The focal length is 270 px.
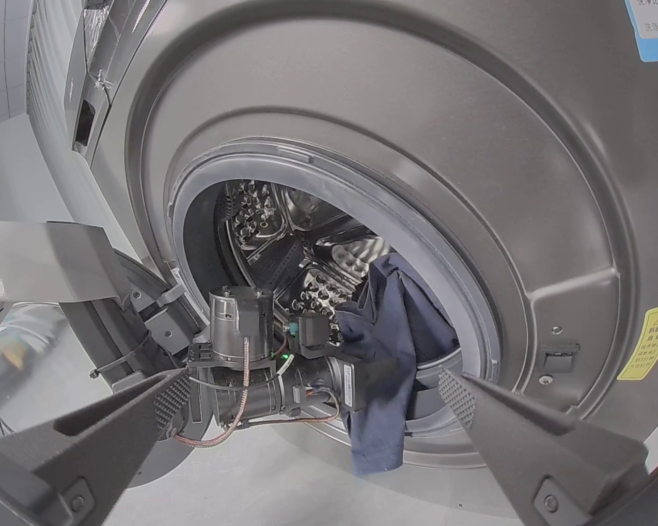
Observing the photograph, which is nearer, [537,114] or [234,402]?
[537,114]

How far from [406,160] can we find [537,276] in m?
0.08

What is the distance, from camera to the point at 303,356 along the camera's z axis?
9.81 inches

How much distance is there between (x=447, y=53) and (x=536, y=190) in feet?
0.19

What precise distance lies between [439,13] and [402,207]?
7.8 cm

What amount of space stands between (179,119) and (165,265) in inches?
9.26

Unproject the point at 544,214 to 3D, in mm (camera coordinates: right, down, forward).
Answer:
(85, -17, 89)

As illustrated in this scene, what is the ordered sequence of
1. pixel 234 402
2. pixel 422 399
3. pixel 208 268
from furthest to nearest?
1. pixel 208 268
2. pixel 422 399
3. pixel 234 402

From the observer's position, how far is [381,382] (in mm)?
256

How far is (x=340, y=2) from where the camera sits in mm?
71

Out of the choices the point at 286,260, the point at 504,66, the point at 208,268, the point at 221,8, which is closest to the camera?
the point at 504,66

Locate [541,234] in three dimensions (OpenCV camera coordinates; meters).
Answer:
(0.087, -0.010, 0.094)

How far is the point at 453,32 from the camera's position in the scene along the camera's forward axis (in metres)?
0.06

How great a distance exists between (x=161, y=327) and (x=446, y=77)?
1.254ft

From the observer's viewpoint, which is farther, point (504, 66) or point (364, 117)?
point (364, 117)

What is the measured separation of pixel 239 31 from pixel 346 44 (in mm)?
57

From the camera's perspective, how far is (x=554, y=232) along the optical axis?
0.09 m

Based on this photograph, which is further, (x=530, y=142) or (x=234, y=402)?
(x=234, y=402)

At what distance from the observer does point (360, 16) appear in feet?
0.24

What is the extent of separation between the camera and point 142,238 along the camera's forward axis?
1.005 feet

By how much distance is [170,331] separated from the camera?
1.052 feet

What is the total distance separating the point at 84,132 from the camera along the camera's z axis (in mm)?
237

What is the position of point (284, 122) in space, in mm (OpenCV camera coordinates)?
(-22, -71, 124)
